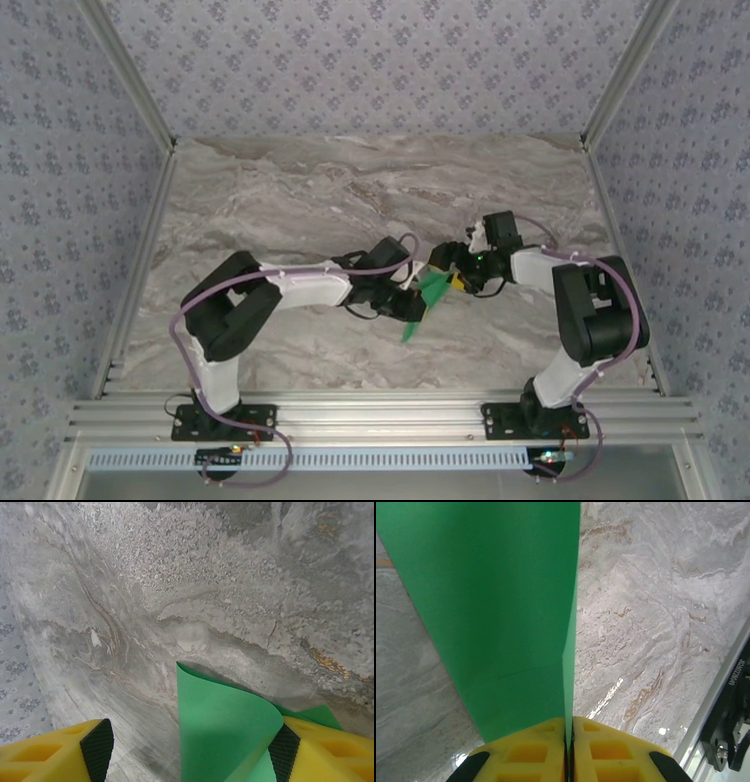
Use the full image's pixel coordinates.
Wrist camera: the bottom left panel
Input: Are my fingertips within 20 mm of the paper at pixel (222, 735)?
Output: no
